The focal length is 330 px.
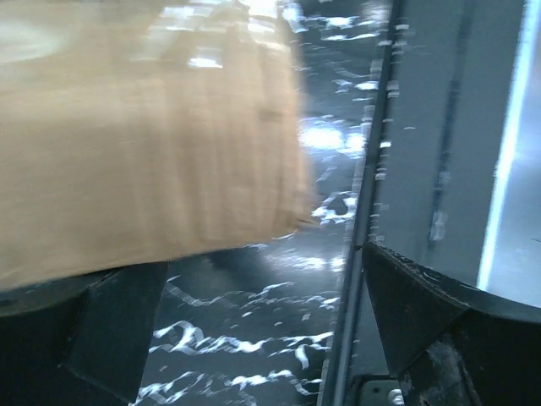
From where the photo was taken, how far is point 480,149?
30.4 centimetres

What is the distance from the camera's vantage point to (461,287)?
8.8 centimetres

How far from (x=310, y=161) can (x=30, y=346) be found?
243 mm

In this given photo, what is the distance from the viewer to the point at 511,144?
0.309 m

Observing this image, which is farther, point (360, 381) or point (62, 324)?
point (360, 381)

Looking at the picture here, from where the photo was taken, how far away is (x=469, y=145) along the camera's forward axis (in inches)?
11.88

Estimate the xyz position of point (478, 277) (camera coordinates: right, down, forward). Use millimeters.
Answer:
(202, 70, 320)

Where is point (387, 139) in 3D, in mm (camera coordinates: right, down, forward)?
(103, -59, 291)

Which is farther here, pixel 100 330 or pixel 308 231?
pixel 308 231

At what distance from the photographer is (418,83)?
0.947 feet

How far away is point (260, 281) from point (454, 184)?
0.653ft

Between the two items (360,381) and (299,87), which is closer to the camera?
(299,87)

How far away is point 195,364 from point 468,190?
0.296 m

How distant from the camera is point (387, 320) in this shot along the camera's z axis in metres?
0.119

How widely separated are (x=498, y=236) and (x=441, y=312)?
29.6 centimetres

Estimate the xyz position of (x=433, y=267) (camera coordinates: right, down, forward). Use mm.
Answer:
(153, 58, 310)

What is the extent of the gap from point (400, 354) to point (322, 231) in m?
0.186

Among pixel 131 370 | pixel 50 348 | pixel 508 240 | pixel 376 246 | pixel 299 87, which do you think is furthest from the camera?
pixel 508 240

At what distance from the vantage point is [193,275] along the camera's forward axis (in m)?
0.279

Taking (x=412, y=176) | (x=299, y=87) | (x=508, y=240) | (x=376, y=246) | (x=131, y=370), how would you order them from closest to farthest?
(x=131, y=370) → (x=376, y=246) → (x=299, y=87) → (x=412, y=176) → (x=508, y=240)

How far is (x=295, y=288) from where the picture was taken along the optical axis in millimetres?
295

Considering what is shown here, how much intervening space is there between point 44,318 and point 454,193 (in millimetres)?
324

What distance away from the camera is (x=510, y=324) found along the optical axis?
0.060 metres
